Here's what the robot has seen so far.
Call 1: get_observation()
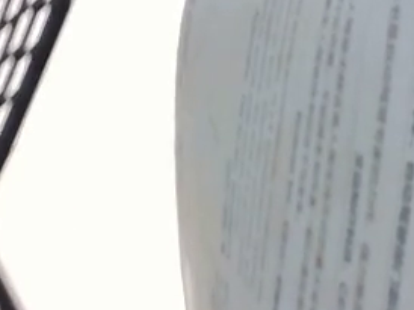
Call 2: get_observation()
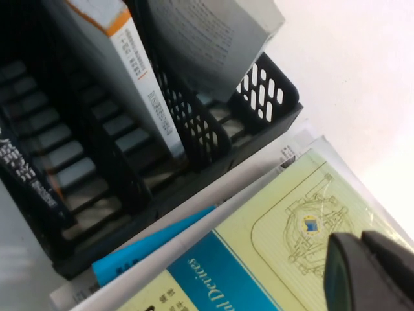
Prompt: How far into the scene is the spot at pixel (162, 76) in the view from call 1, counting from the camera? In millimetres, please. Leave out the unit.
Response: 885

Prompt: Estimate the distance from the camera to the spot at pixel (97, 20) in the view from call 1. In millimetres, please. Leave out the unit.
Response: 771

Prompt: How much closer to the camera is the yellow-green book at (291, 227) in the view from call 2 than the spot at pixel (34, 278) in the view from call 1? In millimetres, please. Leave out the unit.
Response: 470

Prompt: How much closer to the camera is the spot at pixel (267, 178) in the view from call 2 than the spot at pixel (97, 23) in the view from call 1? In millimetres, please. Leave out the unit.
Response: 417

